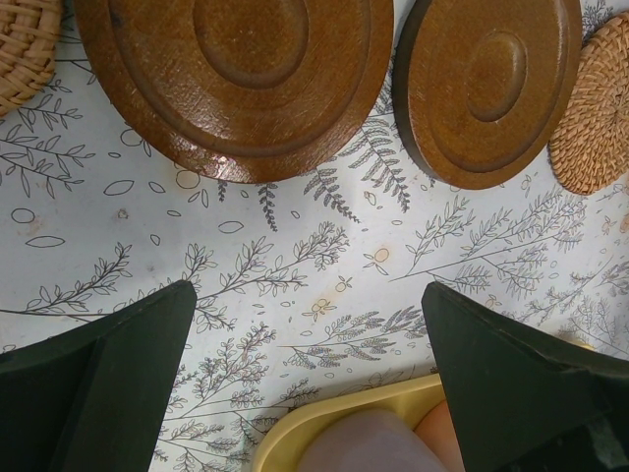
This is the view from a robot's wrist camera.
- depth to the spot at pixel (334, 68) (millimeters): 146
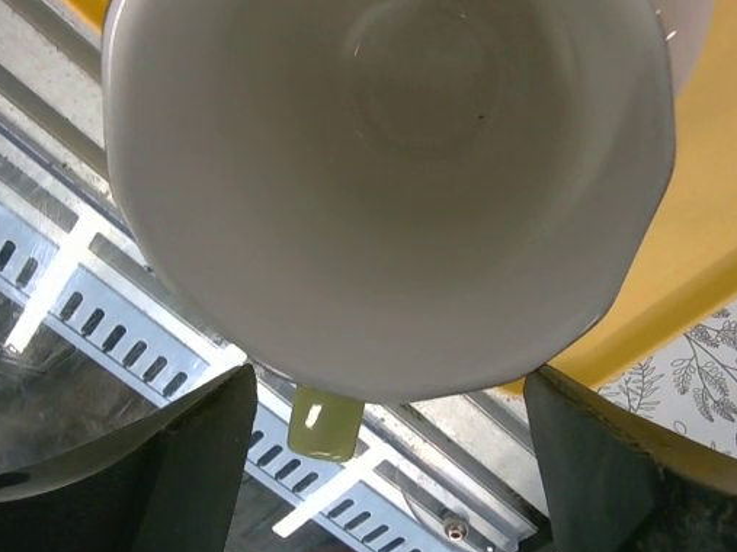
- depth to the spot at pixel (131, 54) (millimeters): 82
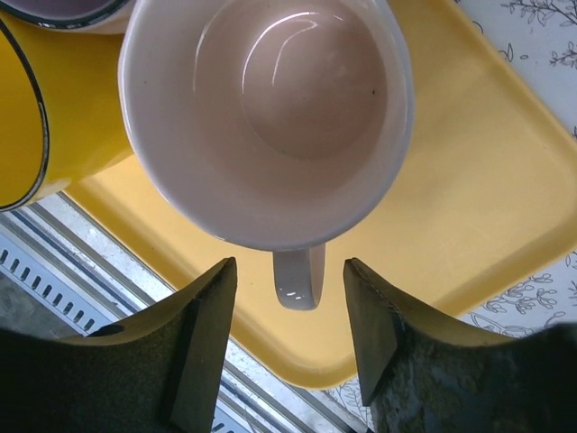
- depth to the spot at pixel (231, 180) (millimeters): 140
